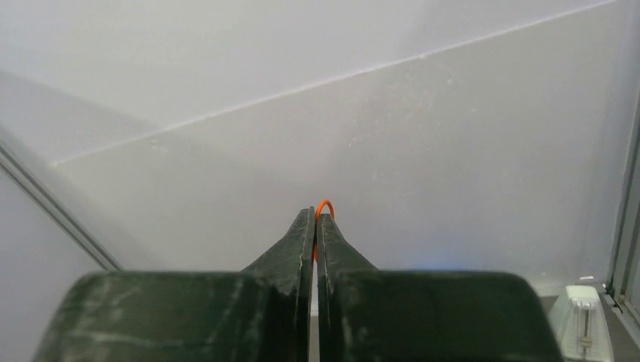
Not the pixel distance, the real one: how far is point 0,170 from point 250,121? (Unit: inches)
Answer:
The distance is about 23.1 inches.
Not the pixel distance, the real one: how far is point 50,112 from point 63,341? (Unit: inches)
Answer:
The distance is about 33.2 inches.
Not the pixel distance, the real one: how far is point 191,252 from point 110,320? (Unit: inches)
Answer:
The distance is about 35.0 inches.
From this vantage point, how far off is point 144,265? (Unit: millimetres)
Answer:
About 905 millimetres from the camera.
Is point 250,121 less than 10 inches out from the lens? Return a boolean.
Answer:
false
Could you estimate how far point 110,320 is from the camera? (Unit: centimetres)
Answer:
Approximately 3.1 centimetres.
